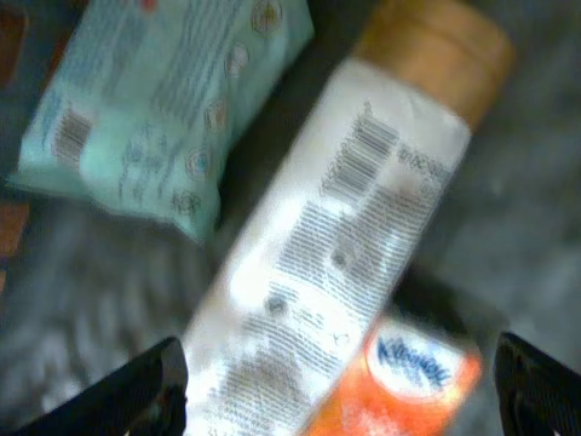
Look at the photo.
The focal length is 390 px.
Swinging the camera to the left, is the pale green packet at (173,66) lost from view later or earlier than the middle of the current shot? later
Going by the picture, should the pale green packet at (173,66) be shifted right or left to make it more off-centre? left
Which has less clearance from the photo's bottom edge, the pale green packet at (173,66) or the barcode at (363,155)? the barcode
